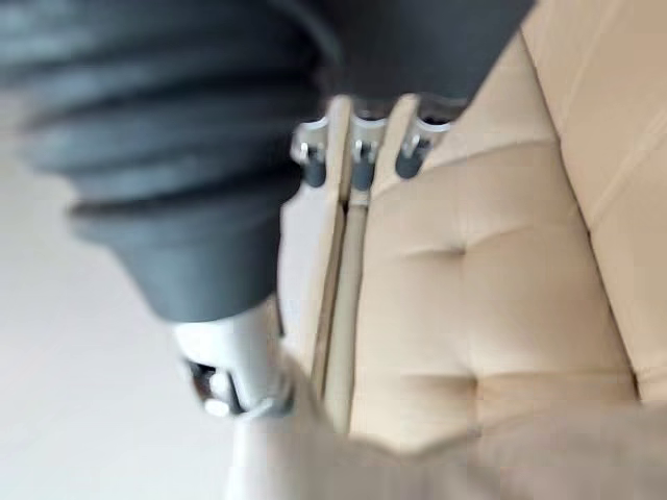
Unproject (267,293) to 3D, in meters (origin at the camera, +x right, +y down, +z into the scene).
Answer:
(-0.014, 0.008, 0.077)

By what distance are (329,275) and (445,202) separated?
292 mm

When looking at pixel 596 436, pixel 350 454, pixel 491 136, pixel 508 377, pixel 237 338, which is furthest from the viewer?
pixel 491 136

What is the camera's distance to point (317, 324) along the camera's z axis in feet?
2.16

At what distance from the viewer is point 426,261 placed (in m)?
0.58

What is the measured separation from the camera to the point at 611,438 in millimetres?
156

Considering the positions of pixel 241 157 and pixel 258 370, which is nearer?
pixel 241 157

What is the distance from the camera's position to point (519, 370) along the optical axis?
41.3cm

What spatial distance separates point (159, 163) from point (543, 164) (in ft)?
2.14

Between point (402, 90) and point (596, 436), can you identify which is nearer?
point (402, 90)

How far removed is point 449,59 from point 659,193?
1.300 feet

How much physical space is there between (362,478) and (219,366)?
6.4cm

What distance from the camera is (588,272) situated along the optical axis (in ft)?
1.43

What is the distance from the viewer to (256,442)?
4.00 inches

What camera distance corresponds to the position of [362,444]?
0.386 feet

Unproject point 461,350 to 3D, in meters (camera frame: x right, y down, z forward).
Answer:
(0.202, 0.131, 0.465)

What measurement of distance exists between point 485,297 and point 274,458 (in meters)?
0.47

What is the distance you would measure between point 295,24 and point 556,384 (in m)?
0.48

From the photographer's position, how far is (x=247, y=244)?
0.214ft

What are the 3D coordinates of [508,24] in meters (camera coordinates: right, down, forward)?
(0.038, -0.049, 0.064)

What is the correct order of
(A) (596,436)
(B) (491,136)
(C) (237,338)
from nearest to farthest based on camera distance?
(C) (237,338), (A) (596,436), (B) (491,136)

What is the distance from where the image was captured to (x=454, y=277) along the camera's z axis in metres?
0.53
